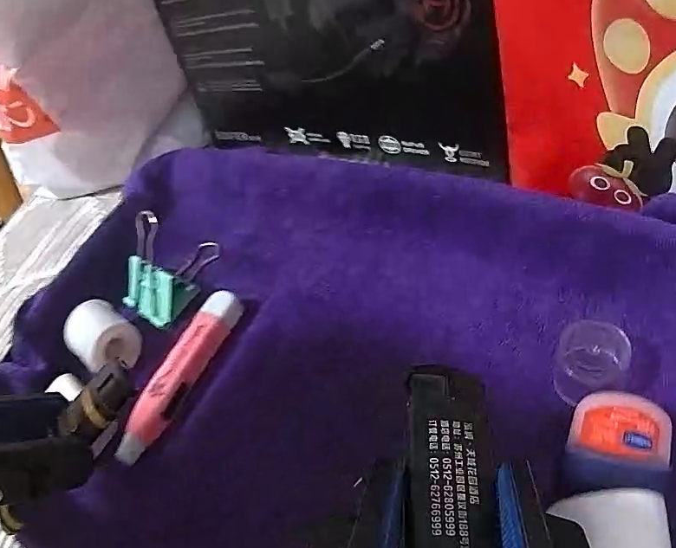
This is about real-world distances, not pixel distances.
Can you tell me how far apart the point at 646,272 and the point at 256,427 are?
16.1 centimetres

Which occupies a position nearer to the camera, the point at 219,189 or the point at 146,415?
the point at 146,415

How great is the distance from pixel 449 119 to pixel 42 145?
27.7 centimetres

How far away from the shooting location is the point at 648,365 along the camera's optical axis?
0.166 metres

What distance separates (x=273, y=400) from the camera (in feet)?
0.684

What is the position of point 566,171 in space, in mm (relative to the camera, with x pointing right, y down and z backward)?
(93, -45, -204)

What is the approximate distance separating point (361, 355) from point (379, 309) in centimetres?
2.3

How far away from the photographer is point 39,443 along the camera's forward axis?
0.148 meters

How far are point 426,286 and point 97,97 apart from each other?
0.825ft

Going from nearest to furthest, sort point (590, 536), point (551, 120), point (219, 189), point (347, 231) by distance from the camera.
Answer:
point (590, 536) → point (551, 120) → point (347, 231) → point (219, 189)

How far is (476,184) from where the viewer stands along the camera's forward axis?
0.208 m

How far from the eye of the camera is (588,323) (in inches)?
6.62

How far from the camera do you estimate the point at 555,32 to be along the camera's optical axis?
168mm

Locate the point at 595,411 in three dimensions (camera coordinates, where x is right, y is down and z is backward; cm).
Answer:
(7.8, 4.2, -14.5)

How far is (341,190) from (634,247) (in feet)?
0.431

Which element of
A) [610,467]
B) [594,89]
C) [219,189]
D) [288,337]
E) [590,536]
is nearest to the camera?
[590,536]

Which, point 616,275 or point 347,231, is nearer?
point 616,275

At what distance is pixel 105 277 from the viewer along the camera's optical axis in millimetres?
276

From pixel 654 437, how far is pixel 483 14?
0.569 feet

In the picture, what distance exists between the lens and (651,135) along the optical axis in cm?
16.7

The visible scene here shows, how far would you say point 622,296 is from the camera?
0.180m

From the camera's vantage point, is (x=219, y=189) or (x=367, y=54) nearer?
(x=367, y=54)

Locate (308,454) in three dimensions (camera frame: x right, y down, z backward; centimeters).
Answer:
(-1.2, 6.5, -18.7)
